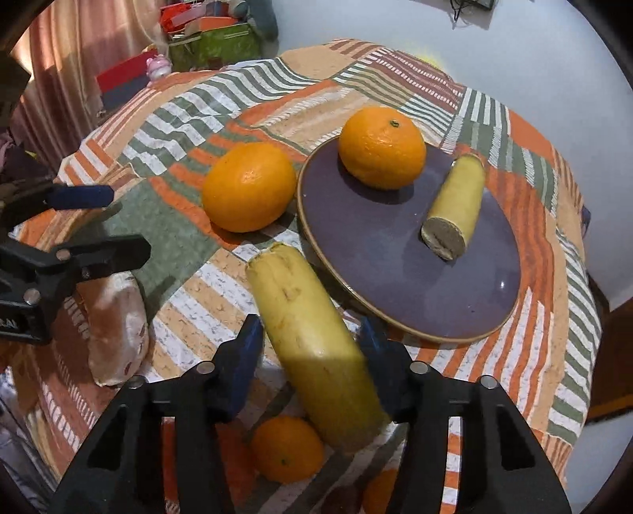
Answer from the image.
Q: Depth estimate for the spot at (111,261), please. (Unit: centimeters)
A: 8.2 cm
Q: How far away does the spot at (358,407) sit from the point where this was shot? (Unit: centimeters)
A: 8.3 cm
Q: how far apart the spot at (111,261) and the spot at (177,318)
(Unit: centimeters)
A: 5.5 cm
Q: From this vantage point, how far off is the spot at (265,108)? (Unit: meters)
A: 0.230 m
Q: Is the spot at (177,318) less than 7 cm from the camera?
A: no
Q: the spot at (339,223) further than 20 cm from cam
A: no
